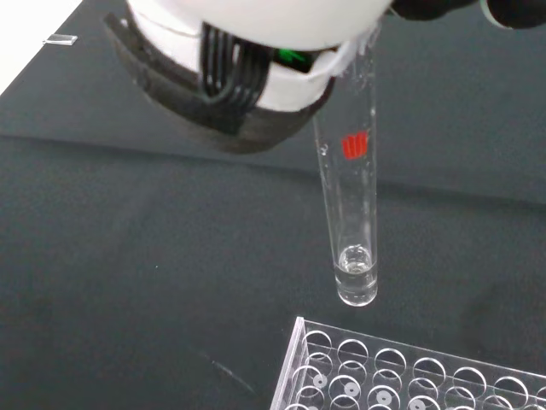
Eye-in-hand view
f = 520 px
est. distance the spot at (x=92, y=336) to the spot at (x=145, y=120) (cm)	26.2
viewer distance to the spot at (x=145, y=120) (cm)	60.0
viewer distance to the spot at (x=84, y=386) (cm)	41.4
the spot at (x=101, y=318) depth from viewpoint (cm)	45.0
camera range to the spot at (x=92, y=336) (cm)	44.0
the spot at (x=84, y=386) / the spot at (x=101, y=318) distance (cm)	5.8
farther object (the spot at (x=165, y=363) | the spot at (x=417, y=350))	spot at (x=165, y=363)
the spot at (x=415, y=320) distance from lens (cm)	41.5
